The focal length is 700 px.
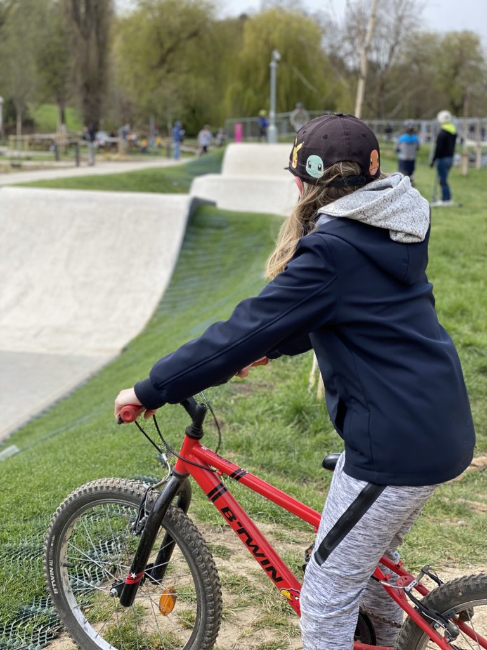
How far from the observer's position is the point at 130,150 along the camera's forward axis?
43562 mm

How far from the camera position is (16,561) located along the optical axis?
325cm

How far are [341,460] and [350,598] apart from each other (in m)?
0.40

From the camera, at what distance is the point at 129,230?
48.2 feet

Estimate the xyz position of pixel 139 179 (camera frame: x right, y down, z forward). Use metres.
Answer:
(-3.80, -5.28, 25.56)

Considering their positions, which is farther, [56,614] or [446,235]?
[446,235]

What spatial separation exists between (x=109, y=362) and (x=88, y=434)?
191 inches

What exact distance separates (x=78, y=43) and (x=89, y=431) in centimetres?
3454

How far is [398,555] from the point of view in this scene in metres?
2.37

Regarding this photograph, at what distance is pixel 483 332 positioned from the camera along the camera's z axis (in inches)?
259

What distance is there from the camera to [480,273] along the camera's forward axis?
8211 millimetres

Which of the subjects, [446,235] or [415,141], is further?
[415,141]

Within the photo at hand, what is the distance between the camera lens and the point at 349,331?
1926 mm

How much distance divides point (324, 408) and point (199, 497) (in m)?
1.46

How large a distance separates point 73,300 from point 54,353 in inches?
80.1

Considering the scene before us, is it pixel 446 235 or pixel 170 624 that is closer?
pixel 170 624

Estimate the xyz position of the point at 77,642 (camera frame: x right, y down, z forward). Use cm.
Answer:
(-62, 117, 260)

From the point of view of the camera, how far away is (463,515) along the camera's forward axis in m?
3.93

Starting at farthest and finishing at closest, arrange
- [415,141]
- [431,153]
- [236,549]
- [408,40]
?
[408,40] → [431,153] → [415,141] → [236,549]

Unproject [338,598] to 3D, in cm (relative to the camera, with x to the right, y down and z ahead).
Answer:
(28, 80, 204)

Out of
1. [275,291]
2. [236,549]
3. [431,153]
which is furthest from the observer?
[431,153]

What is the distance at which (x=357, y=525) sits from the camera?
199cm

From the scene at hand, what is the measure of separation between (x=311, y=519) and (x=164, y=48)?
54.3 m
